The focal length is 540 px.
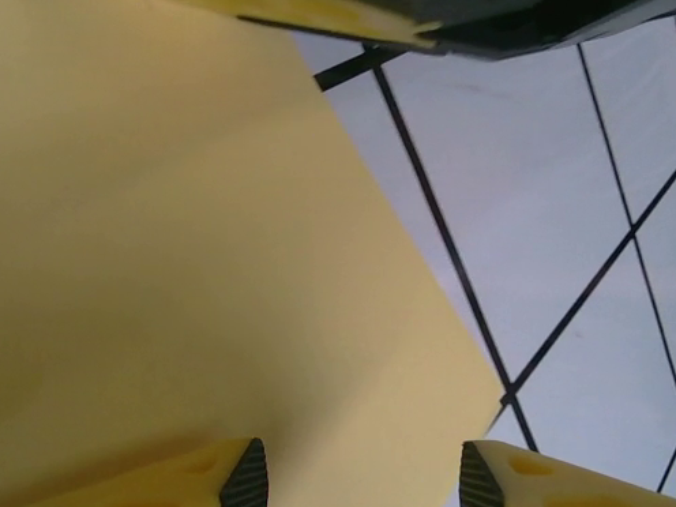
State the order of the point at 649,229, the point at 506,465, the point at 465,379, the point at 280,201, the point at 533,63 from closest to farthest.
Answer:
the point at 506,465, the point at 280,201, the point at 465,379, the point at 533,63, the point at 649,229

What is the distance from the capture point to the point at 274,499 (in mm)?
105

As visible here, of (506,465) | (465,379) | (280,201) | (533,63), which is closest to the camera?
(506,465)

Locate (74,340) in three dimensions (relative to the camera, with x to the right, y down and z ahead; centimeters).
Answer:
(-4.1, 1.4, 8.5)

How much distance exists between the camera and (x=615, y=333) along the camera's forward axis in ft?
0.644

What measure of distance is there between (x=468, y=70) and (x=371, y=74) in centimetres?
3.8

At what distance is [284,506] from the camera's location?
10.7 centimetres

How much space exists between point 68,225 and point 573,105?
16.6cm

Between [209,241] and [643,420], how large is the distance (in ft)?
0.637

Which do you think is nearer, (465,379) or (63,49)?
(63,49)

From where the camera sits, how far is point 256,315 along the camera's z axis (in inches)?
4.15

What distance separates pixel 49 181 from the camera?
3.33 inches

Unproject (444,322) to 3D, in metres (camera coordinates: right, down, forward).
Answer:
(0.028, 0.018, 0.139)

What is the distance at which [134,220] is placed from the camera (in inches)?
3.63

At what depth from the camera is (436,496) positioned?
5.26 inches

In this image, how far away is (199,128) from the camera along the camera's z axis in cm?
10.0

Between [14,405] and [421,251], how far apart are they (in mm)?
91

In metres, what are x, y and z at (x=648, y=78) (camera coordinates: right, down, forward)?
(0.132, -0.075, 0.226)

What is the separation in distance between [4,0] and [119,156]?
0.027 meters

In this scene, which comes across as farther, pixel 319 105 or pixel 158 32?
pixel 319 105

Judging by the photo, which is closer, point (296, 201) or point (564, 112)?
point (296, 201)

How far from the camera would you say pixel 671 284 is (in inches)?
9.09

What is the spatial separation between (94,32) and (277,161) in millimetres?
39
